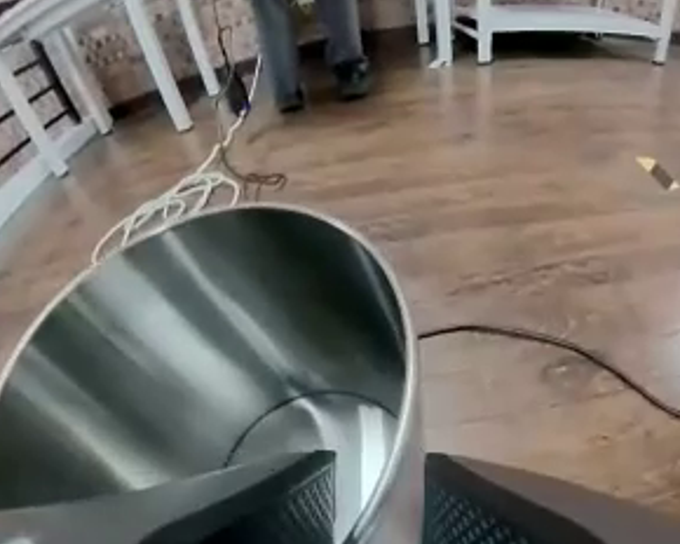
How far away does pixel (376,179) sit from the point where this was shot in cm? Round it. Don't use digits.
seventy-nine centimetres
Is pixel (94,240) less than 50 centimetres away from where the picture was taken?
no
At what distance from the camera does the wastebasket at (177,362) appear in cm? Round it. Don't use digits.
twenty centimetres
